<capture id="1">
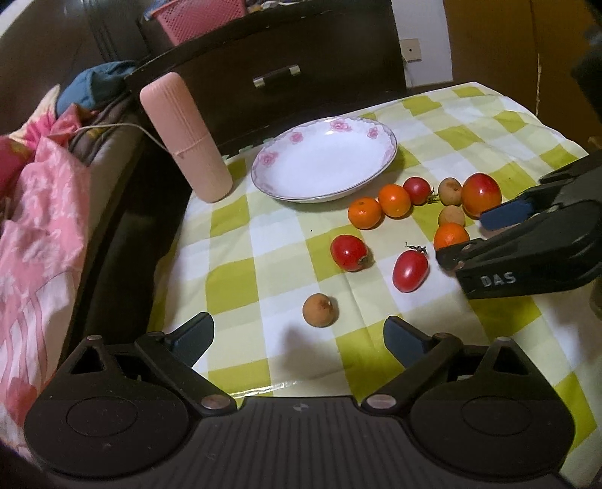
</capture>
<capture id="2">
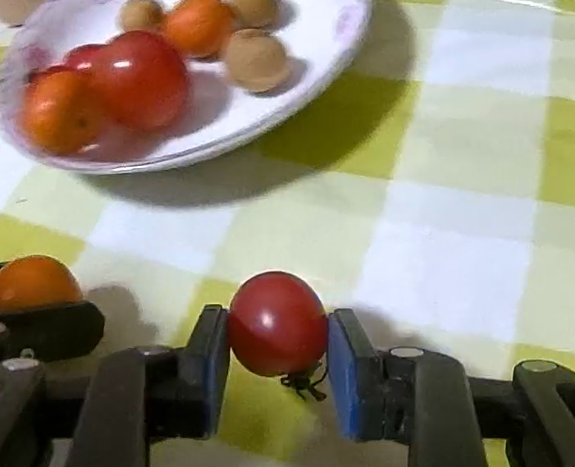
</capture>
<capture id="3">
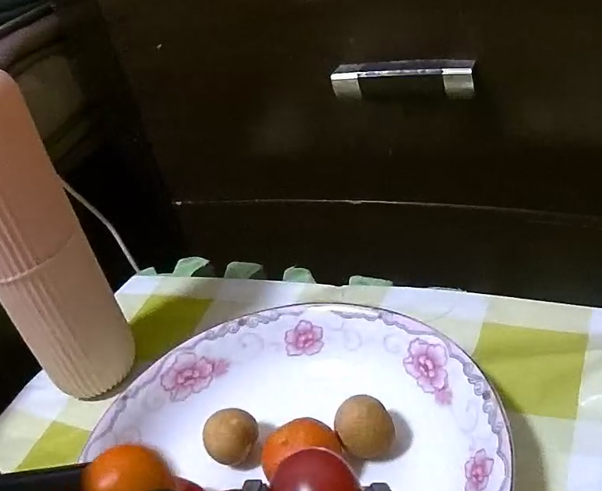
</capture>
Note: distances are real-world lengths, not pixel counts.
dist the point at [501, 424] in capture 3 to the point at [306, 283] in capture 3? 17.5 cm
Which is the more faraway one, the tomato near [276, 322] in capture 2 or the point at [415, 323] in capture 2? the point at [415, 323] in capture 2
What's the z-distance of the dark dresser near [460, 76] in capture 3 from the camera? 33.1 cm
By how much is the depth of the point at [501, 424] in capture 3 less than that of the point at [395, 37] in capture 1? 22.5 cm
